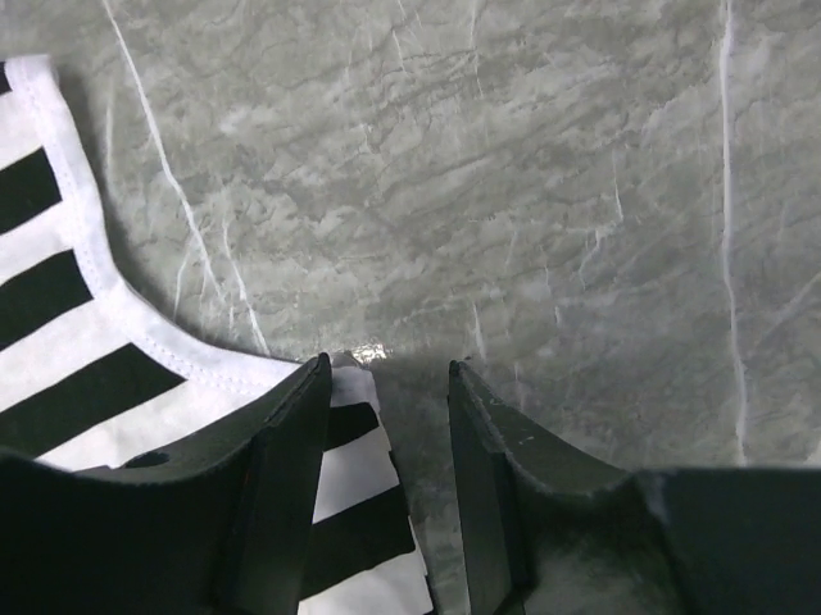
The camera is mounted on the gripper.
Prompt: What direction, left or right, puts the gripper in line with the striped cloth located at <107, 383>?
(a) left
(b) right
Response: (a)

